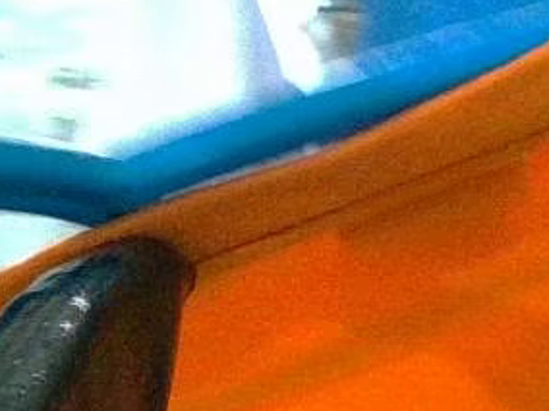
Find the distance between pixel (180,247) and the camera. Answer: Around 3.9 inches
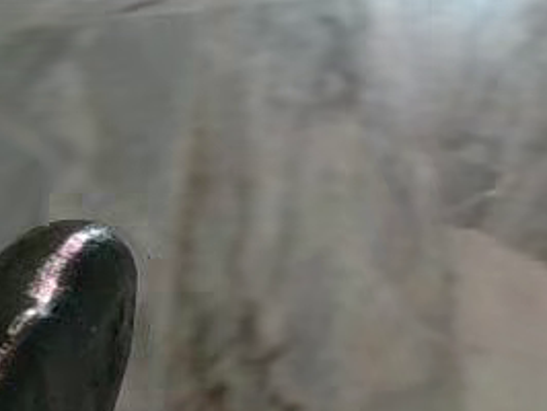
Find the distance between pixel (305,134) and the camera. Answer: Around 40.3 inches
